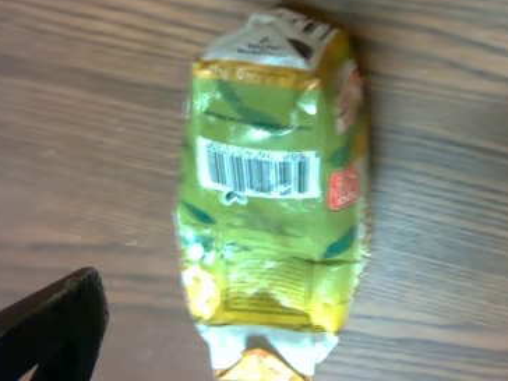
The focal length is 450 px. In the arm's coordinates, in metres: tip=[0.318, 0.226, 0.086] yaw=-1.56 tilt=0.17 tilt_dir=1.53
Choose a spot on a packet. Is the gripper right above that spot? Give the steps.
Packet: pixel (272, 215)
Going straight down, the gripper lands at: (352, 166)
Gap right in the picture ≈ -0.024 m
Gap up in the picture ≈ -0.014 m
Picture right, in the arm's axes = (cos(yaw), sin(yaw)) = (cos(-1.56), sin(-1.56)) = (0.011, -1.000)
Picture up, in the arm's axes = (-sin(yaw), cos(yaw)) = (1.000, 0.011)
Move = gap right * picture right + gap up * picture up = -0.024 * (0.011, -1.000) + (-0.014) * (1.000, 0.011) = (-0.014, 0.024) m
New position = tip + move = (0.318, 0.226) + (-0.014, 0.024) = (0.304, 0.250) m
Length of the move = sqrt((-0.014)^2 + 0.024^2) = 0.028 m
Lined up (within 0.02 m)? 0.028 >= 0.02, so no
